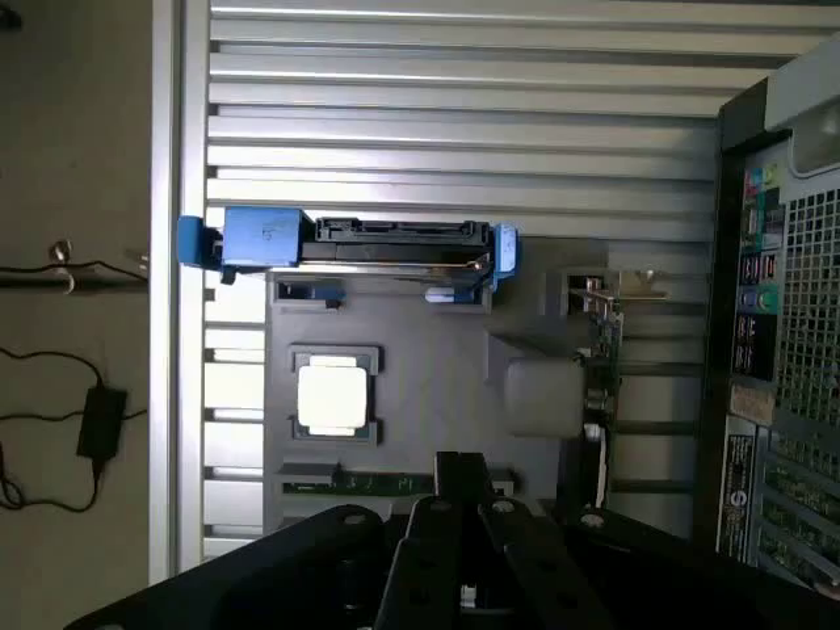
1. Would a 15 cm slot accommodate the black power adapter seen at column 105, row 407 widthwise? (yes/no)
yes
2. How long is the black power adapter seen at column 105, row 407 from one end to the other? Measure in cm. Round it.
19
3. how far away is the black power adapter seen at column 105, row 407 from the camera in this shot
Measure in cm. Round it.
119
